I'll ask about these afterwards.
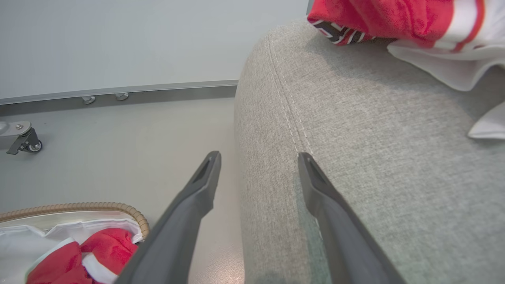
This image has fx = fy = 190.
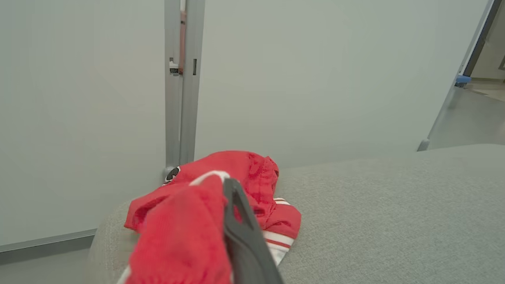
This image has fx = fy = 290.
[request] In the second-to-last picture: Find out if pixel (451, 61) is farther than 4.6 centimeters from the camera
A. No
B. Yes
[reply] B
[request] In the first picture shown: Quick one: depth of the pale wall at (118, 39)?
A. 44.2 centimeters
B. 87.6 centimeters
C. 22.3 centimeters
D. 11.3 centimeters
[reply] A
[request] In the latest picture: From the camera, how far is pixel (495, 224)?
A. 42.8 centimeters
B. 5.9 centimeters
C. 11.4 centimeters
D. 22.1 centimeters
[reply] A
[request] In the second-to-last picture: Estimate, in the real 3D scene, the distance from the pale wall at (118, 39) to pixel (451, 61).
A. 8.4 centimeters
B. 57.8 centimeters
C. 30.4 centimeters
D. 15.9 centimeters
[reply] B
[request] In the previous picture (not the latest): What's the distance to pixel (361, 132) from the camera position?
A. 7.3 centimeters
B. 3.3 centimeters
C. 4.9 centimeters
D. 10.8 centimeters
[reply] D
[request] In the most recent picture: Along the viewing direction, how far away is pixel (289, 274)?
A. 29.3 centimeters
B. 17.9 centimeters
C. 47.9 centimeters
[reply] A
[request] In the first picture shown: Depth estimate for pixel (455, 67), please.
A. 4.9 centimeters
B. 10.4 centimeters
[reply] B
